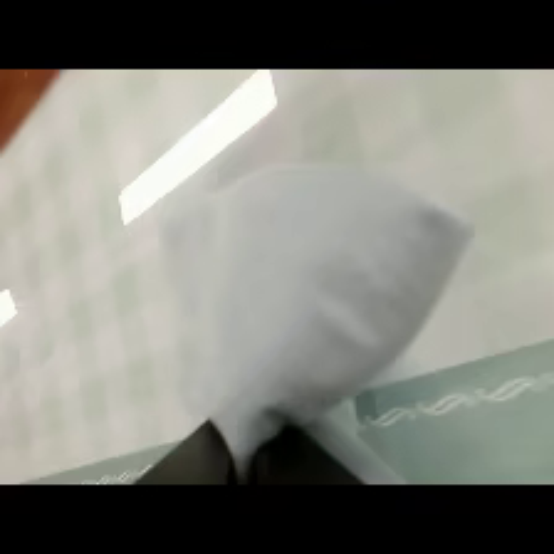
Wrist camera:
Estimate depth: the surface at <117, 404>.
1) 0.325 m 2) 0.500 m
2
checking depth order, the surface at <43, 404> or the surface at <505, 285> nearer the camera?
1) the surface at <505, 285> 2) the surface at <43, 404>
1
What's the camera's distance to the surface at <176, 129>?
1) 0.428 m 2) 0.876 m
1
Estimate the distance that separates the surface at <152, 295> and the surface at <43, 404>.
1) 0.966 m 2) 0.461 m 3) 0.220 m 4) 2.024 m
3
Can you measure the surface at <505, 285> to the surface at <176, 129>?
1) 0.266 m 2) 0.953 m 3) 0.504 m
1
So which is further, the surface at <176, 154> or the surface at <515, 238>?
1) the surface at <176, 154> 2) the surface at <515, 238>
1
